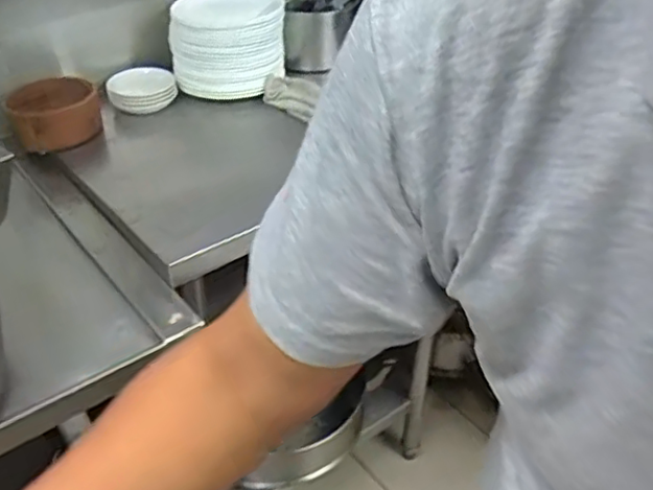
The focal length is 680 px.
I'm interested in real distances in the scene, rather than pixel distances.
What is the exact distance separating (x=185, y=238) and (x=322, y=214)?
0.537 m

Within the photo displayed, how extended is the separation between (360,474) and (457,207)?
145.9 centimetres

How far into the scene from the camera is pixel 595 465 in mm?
279

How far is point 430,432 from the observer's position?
1.713 meters

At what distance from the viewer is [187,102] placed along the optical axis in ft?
3.858

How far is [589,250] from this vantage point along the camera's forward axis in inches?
9.80

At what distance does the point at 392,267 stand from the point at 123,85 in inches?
38.55

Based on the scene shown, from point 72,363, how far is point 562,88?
25.94 inches

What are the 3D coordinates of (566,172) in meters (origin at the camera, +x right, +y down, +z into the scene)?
(0.084, -0.025, 0.246)

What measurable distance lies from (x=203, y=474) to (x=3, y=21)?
2.901 feet

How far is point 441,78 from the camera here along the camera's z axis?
0.257 m

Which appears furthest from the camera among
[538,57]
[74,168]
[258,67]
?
[258,67]

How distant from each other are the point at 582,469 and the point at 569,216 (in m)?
0.110

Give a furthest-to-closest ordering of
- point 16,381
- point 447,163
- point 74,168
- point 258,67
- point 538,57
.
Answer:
point 258,67, point 74,168, point 16,381, point 447,163, point 538,57

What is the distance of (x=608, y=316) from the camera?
0.254 m

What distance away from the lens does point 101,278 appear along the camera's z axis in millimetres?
798

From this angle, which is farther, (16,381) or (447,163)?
(16,381)

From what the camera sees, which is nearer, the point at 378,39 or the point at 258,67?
the point at 378,39

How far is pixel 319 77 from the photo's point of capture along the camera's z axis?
136.8 centimetres

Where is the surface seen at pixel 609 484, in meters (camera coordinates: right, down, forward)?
(0.109, 0.093, 0.276)

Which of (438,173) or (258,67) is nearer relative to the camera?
(438,173)

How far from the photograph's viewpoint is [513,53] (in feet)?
0.792

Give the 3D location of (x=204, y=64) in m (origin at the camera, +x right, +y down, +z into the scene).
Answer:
(-0.210, -0.310, 1.147)
